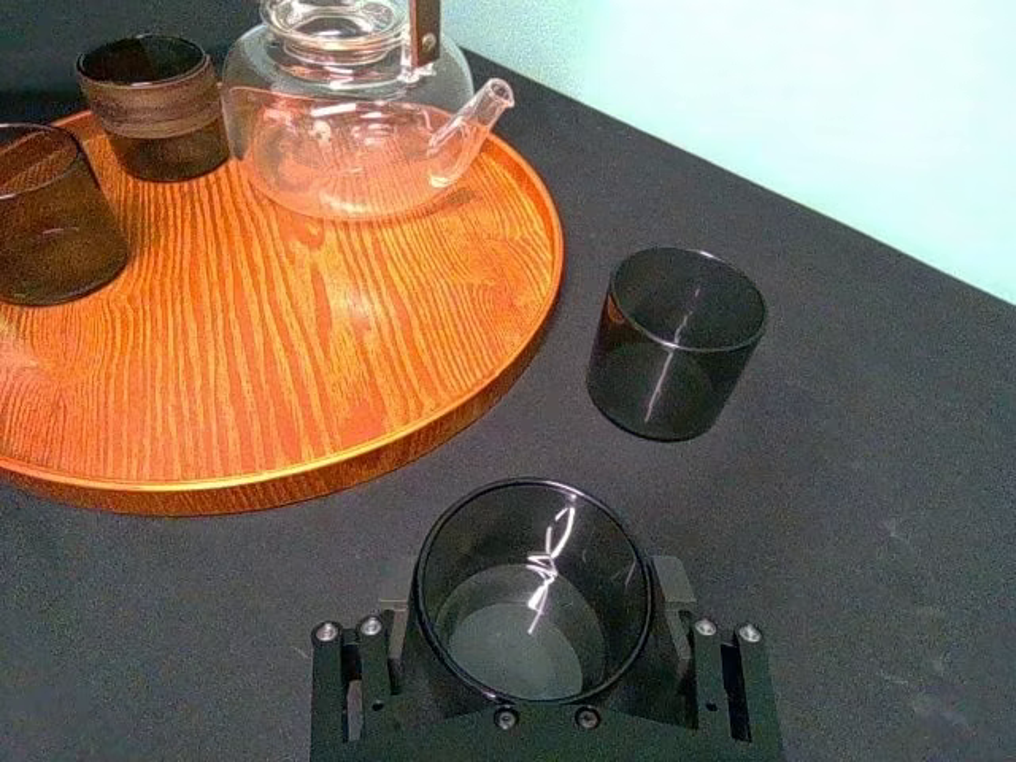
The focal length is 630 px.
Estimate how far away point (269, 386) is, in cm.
27.5
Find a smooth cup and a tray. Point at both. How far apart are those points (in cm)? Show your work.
Smooth cup: at (683, 321), depth ~ 29.7 cm
Tray: at (273, 356), depth ~ 28.6 cm
Difference in the image plane ~ 19.2 cm
Depth difference = 29.7 - 28.6 = 1.1 cm
Distance = sqrt(difference in the image plane**2 + depth difference**2) = sqrt(19.2**2 + 1.1**2) = 19.2 cm
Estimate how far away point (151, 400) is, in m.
0.27
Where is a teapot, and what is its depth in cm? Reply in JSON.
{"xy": [354, 111], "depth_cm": 31.2}
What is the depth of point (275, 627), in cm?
21.1
